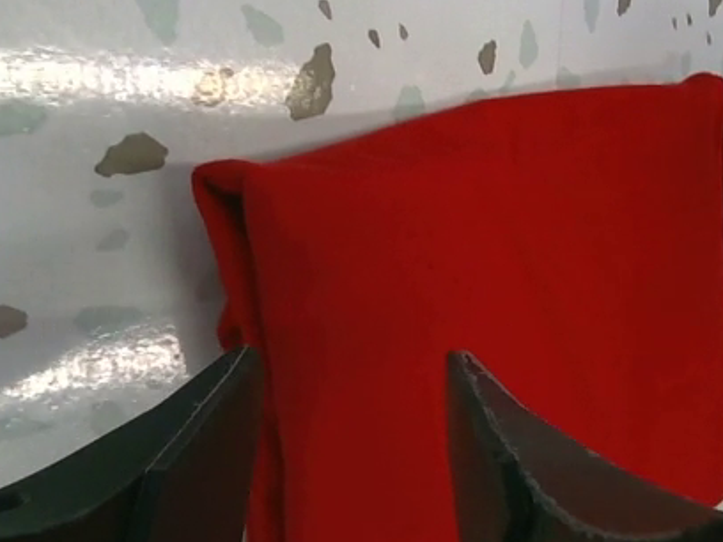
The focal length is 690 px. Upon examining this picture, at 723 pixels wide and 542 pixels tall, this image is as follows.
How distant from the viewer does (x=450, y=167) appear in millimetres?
229

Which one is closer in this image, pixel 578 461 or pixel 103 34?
pixel 578 461

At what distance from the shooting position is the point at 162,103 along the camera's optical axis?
18.6cm

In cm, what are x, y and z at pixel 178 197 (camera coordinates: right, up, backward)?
(-5.1, 2.1, -19.3)

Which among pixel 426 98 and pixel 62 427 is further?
pixel 426 98

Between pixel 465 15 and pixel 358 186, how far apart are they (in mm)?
81

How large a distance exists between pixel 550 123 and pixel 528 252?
52mm

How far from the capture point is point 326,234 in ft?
0.642

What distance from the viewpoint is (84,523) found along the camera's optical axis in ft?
0.205

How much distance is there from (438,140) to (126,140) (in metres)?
0.100

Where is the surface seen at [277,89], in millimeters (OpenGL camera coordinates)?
(-25, 54, -204)

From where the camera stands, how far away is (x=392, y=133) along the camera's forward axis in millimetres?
223

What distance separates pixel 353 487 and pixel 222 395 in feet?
0.366

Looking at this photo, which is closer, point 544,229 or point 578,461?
point 578,461

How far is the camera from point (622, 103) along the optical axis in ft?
0.915

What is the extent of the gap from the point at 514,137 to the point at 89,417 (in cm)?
16.8

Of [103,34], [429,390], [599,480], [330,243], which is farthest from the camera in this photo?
[429,390]

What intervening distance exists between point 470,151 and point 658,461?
0.165 m

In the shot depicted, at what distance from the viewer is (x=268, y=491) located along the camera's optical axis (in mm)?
205

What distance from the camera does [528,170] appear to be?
9.98 inches

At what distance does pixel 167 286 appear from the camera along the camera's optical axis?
197 millimetres

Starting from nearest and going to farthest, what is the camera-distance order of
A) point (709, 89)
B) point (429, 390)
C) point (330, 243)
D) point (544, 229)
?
point (330, 243)
point (429, 390)
point (544, 229)
point (709, 89)

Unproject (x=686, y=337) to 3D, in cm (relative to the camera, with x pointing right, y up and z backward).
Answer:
(14.4, -2.9, -30.0)
